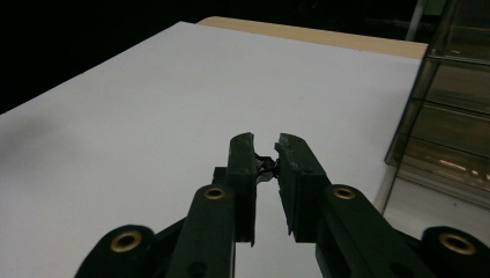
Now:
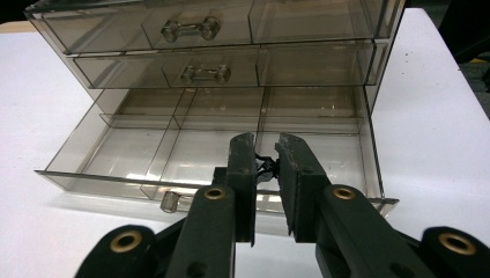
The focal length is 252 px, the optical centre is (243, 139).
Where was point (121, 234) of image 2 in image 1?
on the gripper
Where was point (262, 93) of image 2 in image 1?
out of view
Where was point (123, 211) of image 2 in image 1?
out of view
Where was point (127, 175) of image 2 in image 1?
hidden
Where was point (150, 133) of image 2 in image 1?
[454, 203]
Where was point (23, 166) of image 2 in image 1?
hidden
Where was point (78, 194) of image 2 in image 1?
hidden
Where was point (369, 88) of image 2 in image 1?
out of view
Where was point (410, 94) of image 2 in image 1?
out of view
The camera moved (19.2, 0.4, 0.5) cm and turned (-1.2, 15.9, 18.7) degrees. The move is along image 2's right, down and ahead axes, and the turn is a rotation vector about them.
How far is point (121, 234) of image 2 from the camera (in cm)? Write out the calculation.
Match in image 1: it moves with the camera, so can't triangulate
Depth ~ 5.9 cm
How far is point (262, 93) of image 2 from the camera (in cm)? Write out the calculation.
Match in image 1: out of view, so can't triangulate
Depth ~ 23.5 cm
